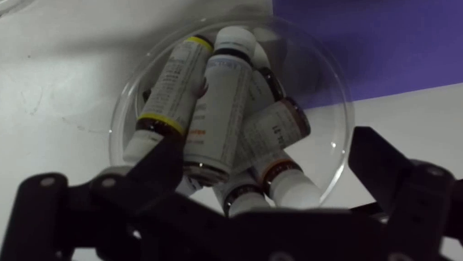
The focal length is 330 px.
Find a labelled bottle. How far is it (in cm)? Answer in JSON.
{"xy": [217, 116], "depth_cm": 15.6}
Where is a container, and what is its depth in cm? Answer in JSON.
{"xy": [320, 93], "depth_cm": 24.0}
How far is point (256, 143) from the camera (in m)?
0.172
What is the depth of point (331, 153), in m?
0.257
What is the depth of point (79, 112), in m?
0.215
